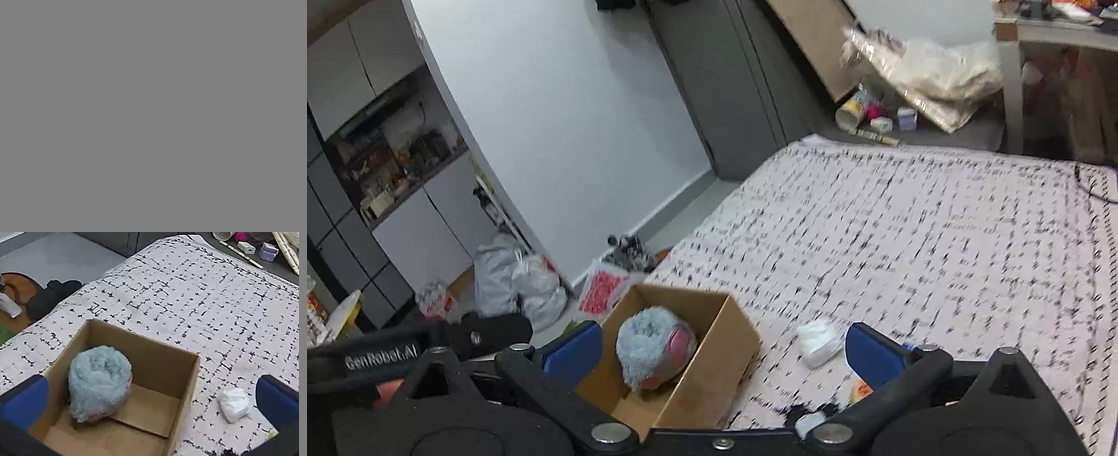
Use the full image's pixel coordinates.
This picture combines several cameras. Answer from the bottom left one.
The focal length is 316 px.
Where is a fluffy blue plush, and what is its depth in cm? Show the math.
Position in the image: (100, 386)
Edge pixels: (68, 386), (131, 381)
Span in pixels = √((131 - 68)² + (386 - 381)²) = 63 px
Real span ≈ 7.6 cm
Depth = focal length × real span / span in pixels = 316 × 7.6 / 63 = 38.1 cm
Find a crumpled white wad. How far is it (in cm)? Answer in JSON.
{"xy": [234, 403], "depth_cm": 40.8}
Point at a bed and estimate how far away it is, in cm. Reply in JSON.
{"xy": [263, 317], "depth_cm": 61.7}
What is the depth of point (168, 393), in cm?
42.3
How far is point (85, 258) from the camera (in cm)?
158.1
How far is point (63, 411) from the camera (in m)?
0.387
